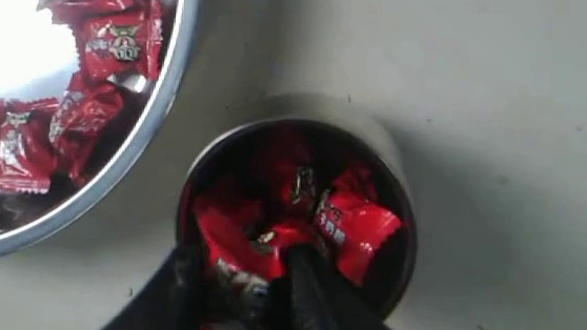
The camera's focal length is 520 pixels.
What tool-frame translation puts the tip on the red candy near x=239, y=327?
Left: 2 millimeters, down: 0 millimeters, back: 15 millimeters

